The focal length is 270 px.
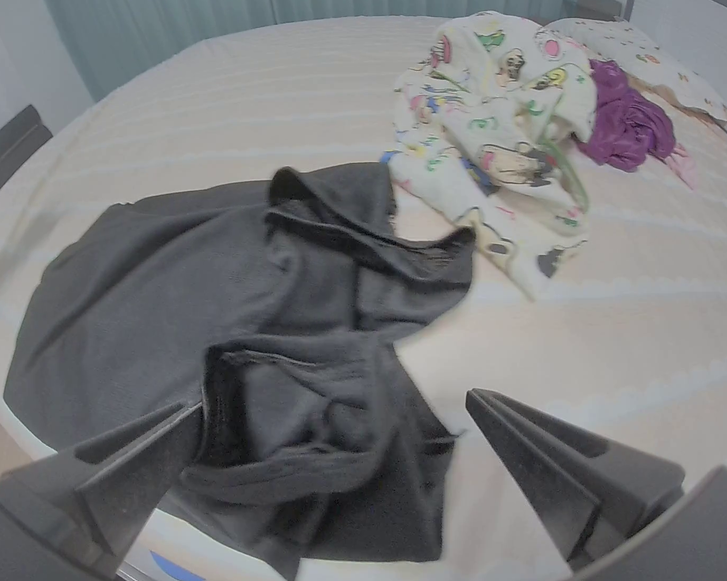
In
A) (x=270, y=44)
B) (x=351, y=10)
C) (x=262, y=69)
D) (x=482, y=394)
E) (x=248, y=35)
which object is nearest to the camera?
(x=482, y=394)

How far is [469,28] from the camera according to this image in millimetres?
230

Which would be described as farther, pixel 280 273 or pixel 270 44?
pixel 270 44

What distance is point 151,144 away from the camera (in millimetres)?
277

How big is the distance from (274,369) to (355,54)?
22.68 inches

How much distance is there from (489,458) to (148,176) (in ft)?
1.274

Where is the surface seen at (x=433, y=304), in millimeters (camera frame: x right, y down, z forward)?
(32, 7, 124)

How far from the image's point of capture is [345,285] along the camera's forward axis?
0.138 metres

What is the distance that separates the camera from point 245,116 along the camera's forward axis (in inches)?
11.51

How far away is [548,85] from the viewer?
0.168 metres

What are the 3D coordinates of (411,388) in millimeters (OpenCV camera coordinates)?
(23, 46, 126)

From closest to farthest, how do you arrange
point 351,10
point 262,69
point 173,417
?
point 173,417 → point 262,69 → point 351,10

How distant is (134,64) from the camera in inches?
41.29

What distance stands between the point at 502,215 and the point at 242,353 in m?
0.177

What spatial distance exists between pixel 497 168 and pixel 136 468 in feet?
0.759

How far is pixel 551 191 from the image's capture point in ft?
0.519

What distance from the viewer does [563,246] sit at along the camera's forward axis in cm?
17.3

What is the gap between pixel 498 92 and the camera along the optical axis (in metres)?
0.224

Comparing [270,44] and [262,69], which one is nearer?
[262,69]

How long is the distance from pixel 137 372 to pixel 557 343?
0.229 meters

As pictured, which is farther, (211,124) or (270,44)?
(270,44)

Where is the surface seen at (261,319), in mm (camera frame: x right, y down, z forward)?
(-49, 15, 128)

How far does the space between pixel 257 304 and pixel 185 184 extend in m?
0.188
